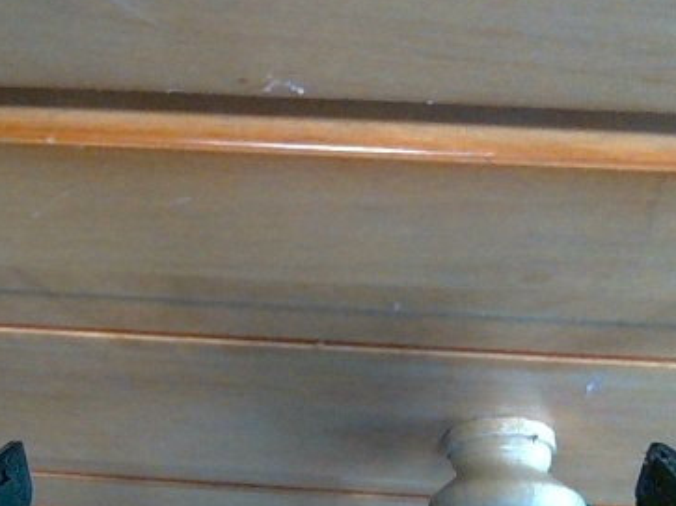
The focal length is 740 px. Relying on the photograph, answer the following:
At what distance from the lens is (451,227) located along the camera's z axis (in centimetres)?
7.9

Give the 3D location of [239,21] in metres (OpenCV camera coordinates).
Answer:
(-0.008, -0.019, 0.063)

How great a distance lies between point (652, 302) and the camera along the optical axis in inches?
3.64

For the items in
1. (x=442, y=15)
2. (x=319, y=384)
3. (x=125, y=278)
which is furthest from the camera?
(x=319, y=384)

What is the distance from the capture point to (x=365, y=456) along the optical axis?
137 mm

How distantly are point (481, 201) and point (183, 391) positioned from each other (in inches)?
2.38

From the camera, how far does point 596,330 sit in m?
0.10

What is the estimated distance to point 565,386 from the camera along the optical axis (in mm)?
111

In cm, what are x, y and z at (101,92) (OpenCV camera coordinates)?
(-2.2, -1.5, 6.8)

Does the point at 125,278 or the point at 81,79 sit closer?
the point at 81,79

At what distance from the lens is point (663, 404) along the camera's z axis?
116 millimetres

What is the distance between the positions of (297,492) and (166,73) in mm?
115

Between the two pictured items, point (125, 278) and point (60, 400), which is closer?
point (125, 278)

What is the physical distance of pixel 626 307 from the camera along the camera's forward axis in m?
0.09

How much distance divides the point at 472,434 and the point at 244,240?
0.197 ft

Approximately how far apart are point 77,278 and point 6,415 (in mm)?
53

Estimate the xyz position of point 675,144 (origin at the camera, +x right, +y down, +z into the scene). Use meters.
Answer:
(0.031, -0.010, 0.072)

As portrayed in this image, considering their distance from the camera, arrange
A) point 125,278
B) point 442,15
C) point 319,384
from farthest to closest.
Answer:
1. point 319,384
2. point 125,278
3. point 442,15

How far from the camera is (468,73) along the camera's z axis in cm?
6.7

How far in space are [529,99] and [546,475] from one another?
71 millimetres

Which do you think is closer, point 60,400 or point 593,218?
point 593,218

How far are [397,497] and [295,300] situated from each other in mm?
84

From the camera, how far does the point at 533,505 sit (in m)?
0.12
